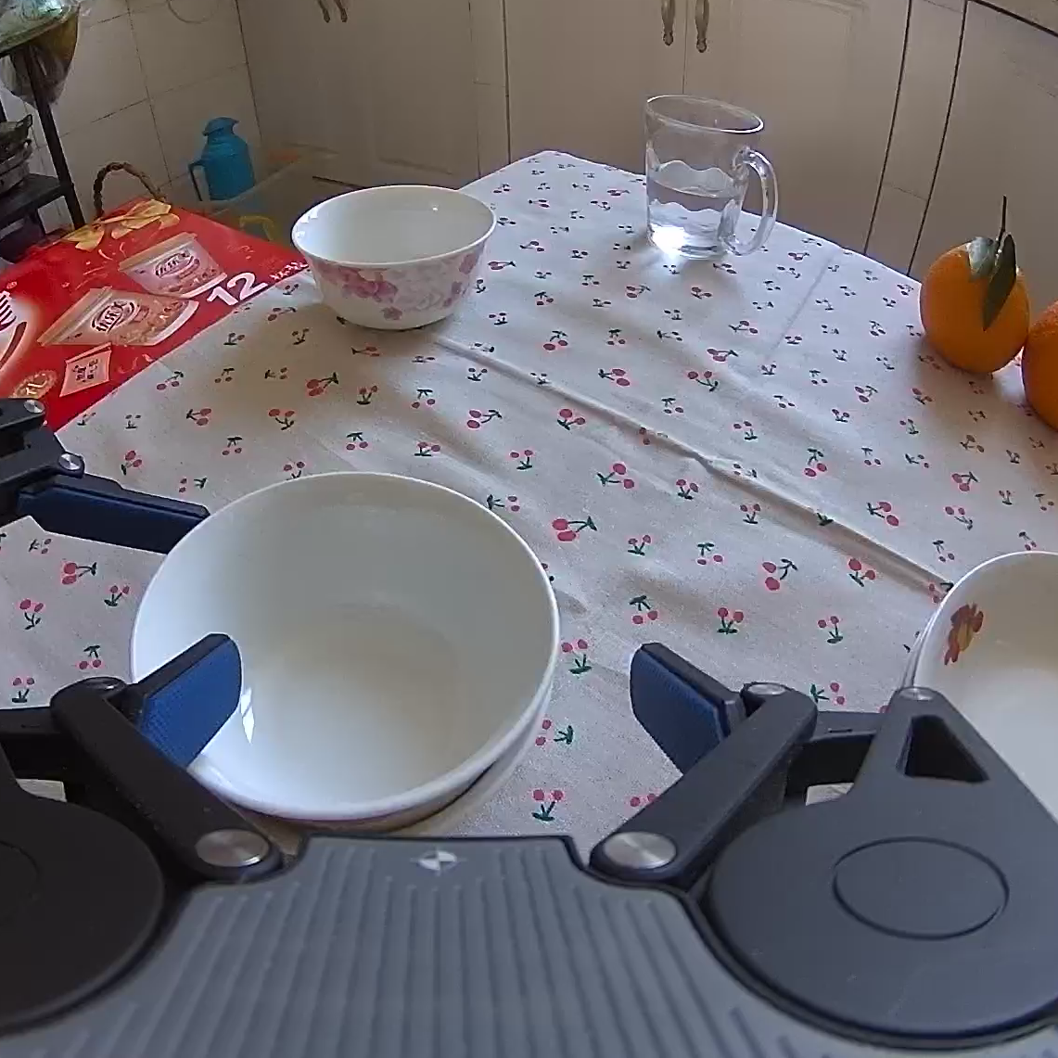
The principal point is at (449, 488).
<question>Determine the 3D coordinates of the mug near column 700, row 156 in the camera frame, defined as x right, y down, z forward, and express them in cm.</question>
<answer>16.4, -20.8, 37.3</answer>
